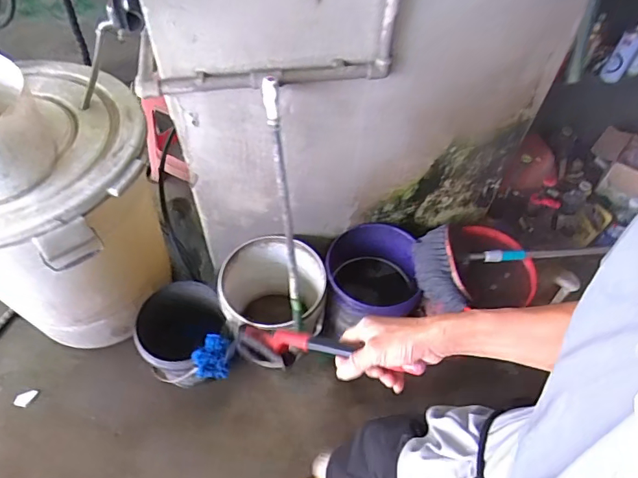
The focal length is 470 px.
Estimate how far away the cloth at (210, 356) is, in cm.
129.9
